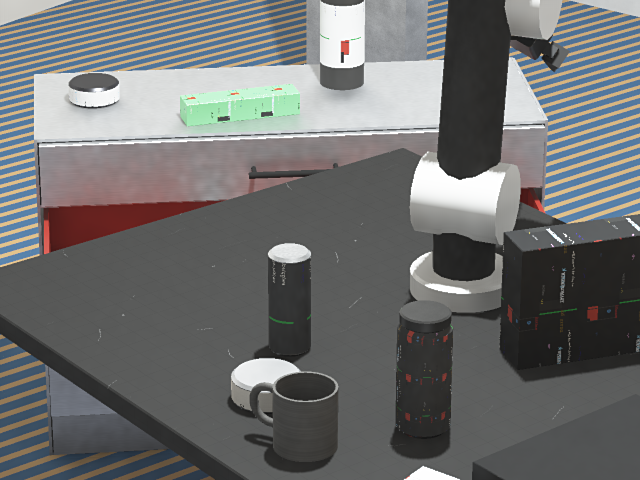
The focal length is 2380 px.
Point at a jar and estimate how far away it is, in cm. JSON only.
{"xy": [424, 369], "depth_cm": 271.5}
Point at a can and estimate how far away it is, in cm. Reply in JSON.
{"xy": [289, 299], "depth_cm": 291.3}
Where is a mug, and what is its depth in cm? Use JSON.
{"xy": [301, 415], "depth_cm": 268.4}
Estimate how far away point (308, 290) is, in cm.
292.4
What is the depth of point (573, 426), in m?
2.697
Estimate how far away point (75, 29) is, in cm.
610.5
